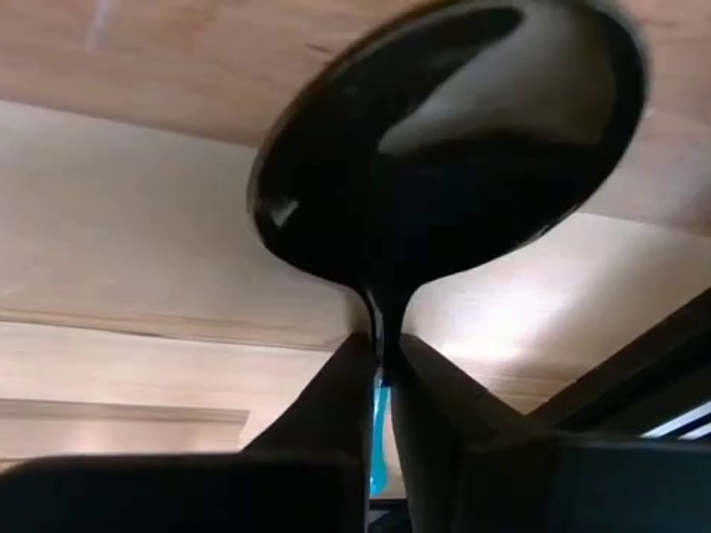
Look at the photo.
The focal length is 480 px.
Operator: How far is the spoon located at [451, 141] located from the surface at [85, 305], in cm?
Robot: 6.3 cm.
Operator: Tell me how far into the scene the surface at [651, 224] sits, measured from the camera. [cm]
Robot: 8.0 cm.
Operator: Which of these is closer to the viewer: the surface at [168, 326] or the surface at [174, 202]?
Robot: The surface at [174, 202].
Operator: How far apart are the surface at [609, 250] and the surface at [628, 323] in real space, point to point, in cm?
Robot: 3.3 cm.
